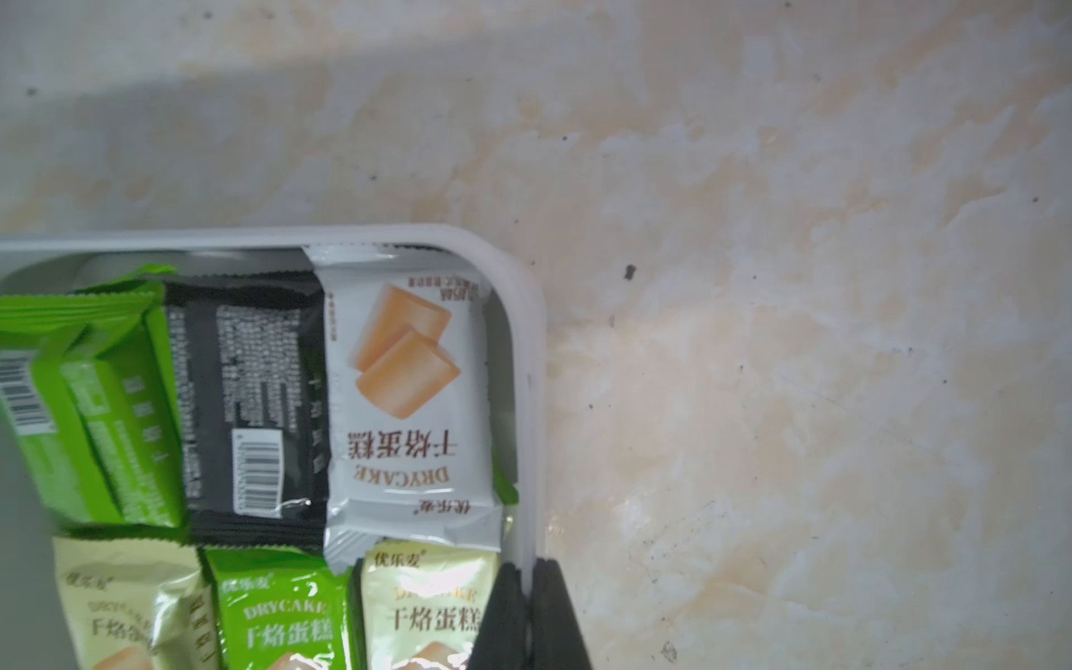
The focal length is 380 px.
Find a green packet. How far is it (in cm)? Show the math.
Location: (288, 606)
Opposite edges: (218, 610), (354, 608)
Apparent size = √((354 - 218)² + (610 - 608)²) = 136 px
True size ≈ 4.8 cm
Depth = focal length · true size / apparent size = 380 · 4.8 / 136 = 13.4 cm
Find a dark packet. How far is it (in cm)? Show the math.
Location: (243, 324)
Opposite edges: (240, 276), (252, 545)
Apparent size = √((252 - 240)² + (545 - 276)²) = 269 px
True size ≈ 8.3 cm
Depth = focal length · true size / apparent size = 380 · 8.3 / 269 = 11.7 cm
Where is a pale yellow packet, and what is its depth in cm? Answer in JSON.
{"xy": [135, 596], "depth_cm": 12.6}
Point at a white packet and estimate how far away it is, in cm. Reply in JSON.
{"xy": [403, 298], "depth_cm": 11.4}
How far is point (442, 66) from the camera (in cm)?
13.6
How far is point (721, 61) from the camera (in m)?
0.137
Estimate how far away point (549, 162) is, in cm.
14.2
